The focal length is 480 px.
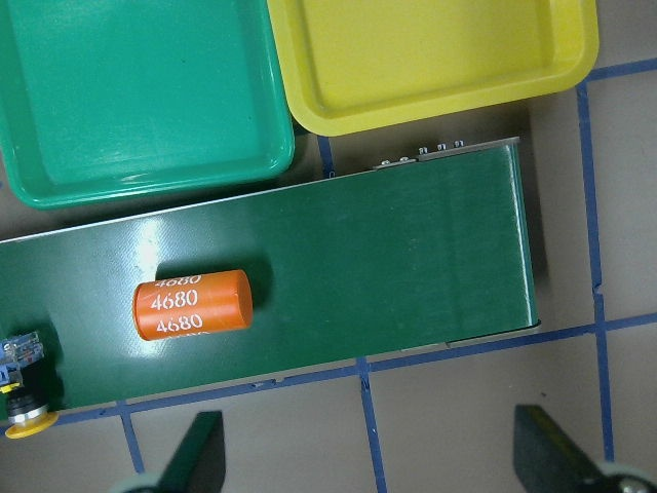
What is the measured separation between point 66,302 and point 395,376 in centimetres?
30.5

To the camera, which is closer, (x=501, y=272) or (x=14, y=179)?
(x=501, y=272)

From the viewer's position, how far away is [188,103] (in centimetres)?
42.5

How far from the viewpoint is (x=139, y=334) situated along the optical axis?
364 mm

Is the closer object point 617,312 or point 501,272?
point 501,272

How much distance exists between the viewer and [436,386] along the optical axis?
477 millimetres

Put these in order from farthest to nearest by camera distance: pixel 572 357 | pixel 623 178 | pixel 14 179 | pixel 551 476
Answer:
pixel 572 357, pixel 623 178, pixel 14 179, pixel 551 476

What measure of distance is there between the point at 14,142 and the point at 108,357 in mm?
205

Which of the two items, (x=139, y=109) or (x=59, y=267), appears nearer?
(x=59, y=267)

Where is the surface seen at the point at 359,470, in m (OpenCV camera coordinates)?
(0.031, 0.231, 0.493)

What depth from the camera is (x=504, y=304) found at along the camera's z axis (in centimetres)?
38.8

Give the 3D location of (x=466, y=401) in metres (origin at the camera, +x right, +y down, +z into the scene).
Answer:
(0.138, 0.154, 0.481)

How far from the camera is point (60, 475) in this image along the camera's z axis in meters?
0.489

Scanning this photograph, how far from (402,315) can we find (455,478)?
0.738 feet

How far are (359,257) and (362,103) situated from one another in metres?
0.144

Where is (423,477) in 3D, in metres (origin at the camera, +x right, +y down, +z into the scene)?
(0.097, 0.238, 0.496)

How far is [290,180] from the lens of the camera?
1.445 feet

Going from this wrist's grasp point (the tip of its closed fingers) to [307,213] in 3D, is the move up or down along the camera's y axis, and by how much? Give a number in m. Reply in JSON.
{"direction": "up", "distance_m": 0.086}

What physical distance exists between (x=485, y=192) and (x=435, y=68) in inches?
5.06

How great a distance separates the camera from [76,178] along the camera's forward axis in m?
0.435

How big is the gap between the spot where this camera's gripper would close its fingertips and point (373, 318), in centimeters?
23.1

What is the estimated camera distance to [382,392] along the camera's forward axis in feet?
1.566

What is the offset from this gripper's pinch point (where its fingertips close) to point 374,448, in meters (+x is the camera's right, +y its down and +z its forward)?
(0.033, 0.147, 0.328)

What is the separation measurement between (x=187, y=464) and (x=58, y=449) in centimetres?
46.7

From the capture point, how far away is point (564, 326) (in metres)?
0.468

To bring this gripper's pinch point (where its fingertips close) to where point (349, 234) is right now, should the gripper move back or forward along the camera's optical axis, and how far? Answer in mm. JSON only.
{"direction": "forward", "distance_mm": 219}

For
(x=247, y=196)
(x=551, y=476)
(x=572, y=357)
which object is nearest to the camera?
(x=551, y=476)
